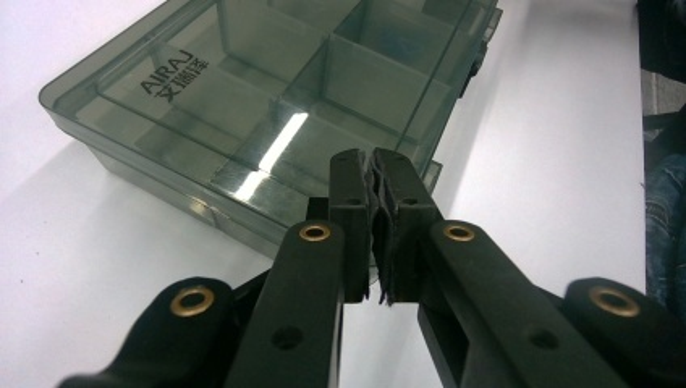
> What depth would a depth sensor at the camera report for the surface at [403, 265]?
3.4 in.
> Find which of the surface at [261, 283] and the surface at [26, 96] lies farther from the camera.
The surface at [26, 96].
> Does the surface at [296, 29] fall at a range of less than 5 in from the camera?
No.
